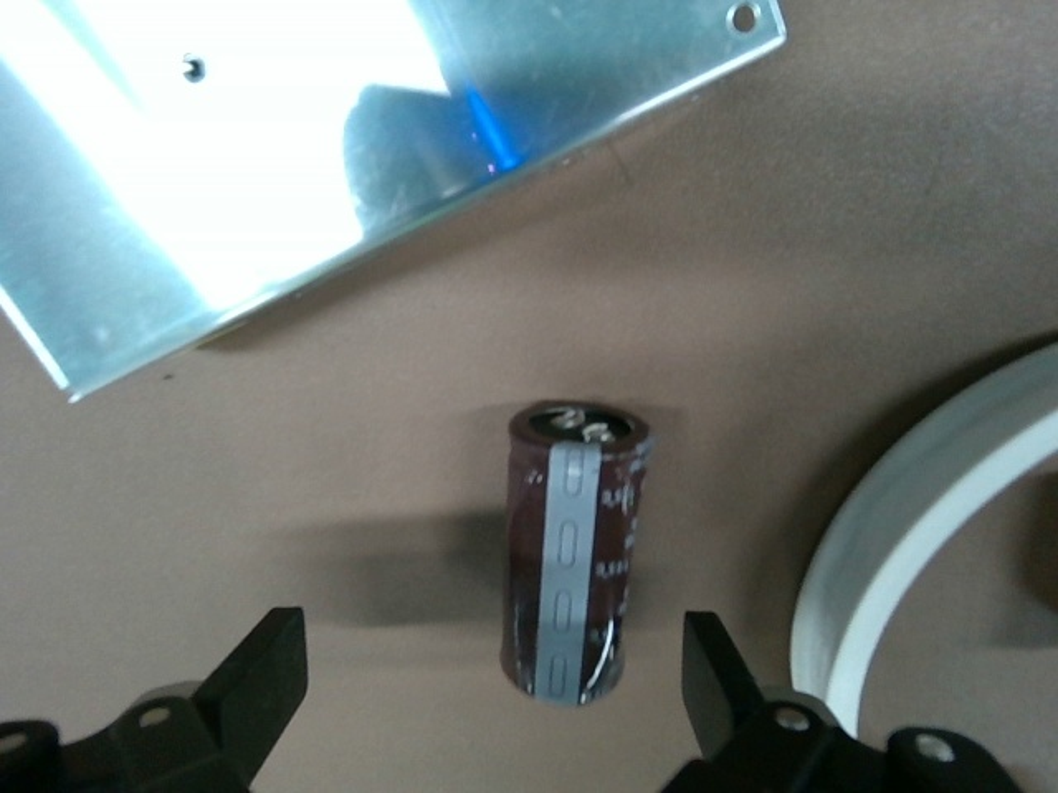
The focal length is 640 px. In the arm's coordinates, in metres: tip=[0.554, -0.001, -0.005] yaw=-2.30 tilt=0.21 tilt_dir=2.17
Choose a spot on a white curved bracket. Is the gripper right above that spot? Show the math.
White curved bracket: pixel (994, 433)
Going straight down, the gripper lands at: (496, 632)
Gap right in the image ≈ 0.103 m
Gap up in the image ≈ 0.064 m
Image right, in the arm's axes = (cos(yaw), sin(yaw)) = (cos(-2.30), sin(-2.30)) = (-0.666, -0.746)
Image up, in the arm's axes = (-sin(yaw), cos(yaw)) = (0.746, -0.666)
Move = gap right * image right + gap up * image up = 0.103 * (-0.666, -0.746) + 0.064 * (0.746, -0.666) = (-0.021, -0.119) m
Target = tip + move = (0.554, -0.001) + (-0.021, -0.119) = (0.533, -0.120) m
Length of the move = sqrt((-0.021)^2 + (-0.119)^2) = 0.121 m
Lined up (within 0.02 m)? 0.121 >= 0.02, so no
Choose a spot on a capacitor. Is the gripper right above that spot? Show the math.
Capacitor: pixel (579, 453)
Going straight down, the gripper lands at: (496, 632)
Gap right in the image ≈ 0.022 m
Gap up in the image ≈ 0.063 m
Image right, in the arm's axes = (cos(yaw), sin(yaw)) = (cos(-2.30), sin(-2.30)) = (-0.666, -0.746)
Image up, in the arm's axes = (-sin(yaw), cos(yaw)) = (0.746, -0.666)
Move = gap right * image right + gap up * image up = 0.022 * (-0.666, -0.746) + 0.063 * (0.746, -0.666) = (0.032, -0.058) m
Target = tip + move = (0.554, -0.001) + (0.032, -0.058) = (0.586, -0.059) m
Length of the move = sqrt(0.032^2 + (-0.058)^2) = 0.066 m
Lined up (within 0.02 m)? 0.066 >= 0.02, so no
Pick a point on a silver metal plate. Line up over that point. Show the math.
Silver metal plate: pixel (207, 156)
Going straight down, the gripper lands at: (496, 632)
Gap right in the image ≈ -0.036 m
Gap up in the image ≈ 0.117 m
Image right, in the arm's axes = (cos(yaw), sin(yaw)) = (cos(-2.30), sin(-2.30)) = (-0.666, -0.746)
Image up, in the arm's axes = (-sin(yaw), cos(yaw)) = (0.746, -0.666)
Move = gap right * image right + gap up * image up = -0.036 * (-0.666, -0.746) + 0.117 * (0.746, -0.666) = (0.111, -0.051) m
Target = tip + move = (0.554, -0.001) + (0.111, -0.051) = (0.665, -0.052) m
Length of the move = sqrt(0.111^2 + (-0.051)^2) = 0.122 m
Already lined up (within 0.02 m)? 0.122 >= 0.02, so no
